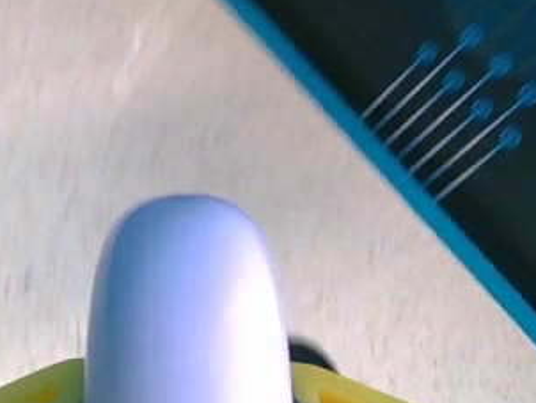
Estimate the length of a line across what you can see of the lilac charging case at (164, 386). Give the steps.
Real span ≈ 2.0 cm
Endpoints: (84, 386), (291, 386)
Span in the image = 291 - 84 = 207 px
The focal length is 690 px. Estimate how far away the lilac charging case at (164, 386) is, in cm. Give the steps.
Distance = focal length × real span / span in the image = 690 × 2.0 / 207 = 6.7 cm
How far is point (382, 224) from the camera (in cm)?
58.2
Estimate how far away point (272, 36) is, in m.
0.75
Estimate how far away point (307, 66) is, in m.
0.74
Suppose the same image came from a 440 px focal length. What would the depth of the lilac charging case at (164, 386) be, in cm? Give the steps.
Distance = focal length × real span / span in the image = 440 × 2.0 / 207 = 4.3 cm
